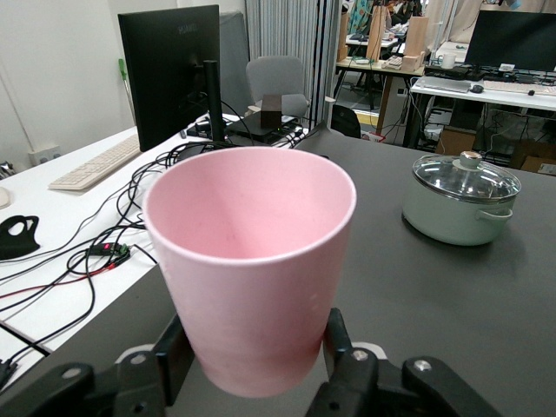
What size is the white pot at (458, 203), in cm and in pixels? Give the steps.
Physical size ≈ 21.5 cm
Edge pixels: (447, 242), (474, 153)
Apparent size = √((474 − 447)² + (242 − 153)²) = 93 px
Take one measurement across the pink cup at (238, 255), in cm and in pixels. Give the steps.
Physical size ≈ 9.3 cm
Edge pixels: (211, 380), (262, 147)
Apparent size = √((262 − 211)² + (380 − 147)²) = 239 px
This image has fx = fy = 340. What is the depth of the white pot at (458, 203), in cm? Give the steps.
Depth = focal length × physical size / apparent size = 340 × 21.5 / 93 = 78.6 cm
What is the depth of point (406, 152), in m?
1.25
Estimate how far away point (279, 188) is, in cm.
14.2
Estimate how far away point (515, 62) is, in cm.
215.0
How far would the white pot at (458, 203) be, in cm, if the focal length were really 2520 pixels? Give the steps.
Depth = focal length × physical size / apparent size = 2520 × 21.5 / 93 = 582.6 cm
